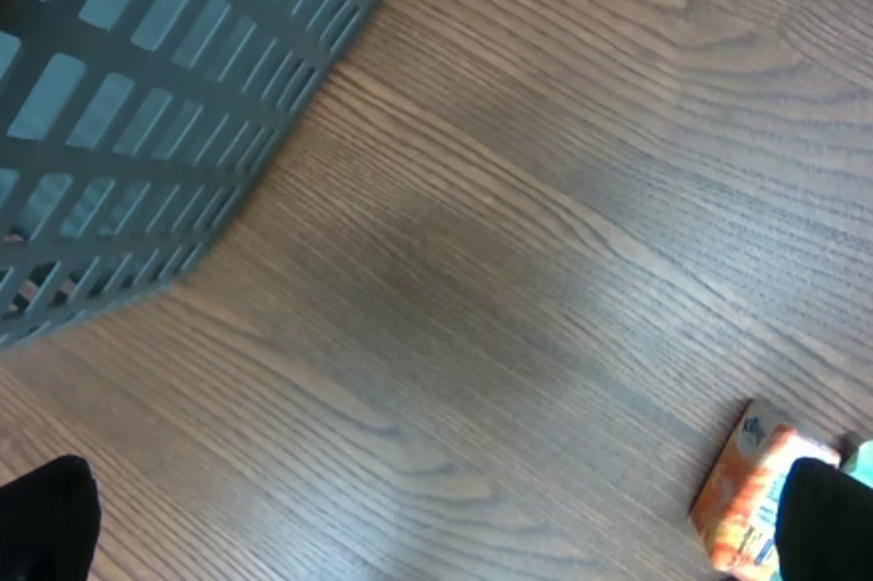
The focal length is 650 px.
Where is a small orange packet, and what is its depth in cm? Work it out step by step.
Pixel: (736, 504)
Opposite edges: (716, 568), (795, 430)
Apparent size = √((795 − 716)² + (568 − 430)²) = 159 px
Real size ≈ 7.4 cm
Depth = focal length × real size / apparent size = 650 × 7.4 / 159 = 30.3 cm
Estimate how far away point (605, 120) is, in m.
0.348
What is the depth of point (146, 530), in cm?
40.6
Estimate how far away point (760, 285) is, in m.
0.337
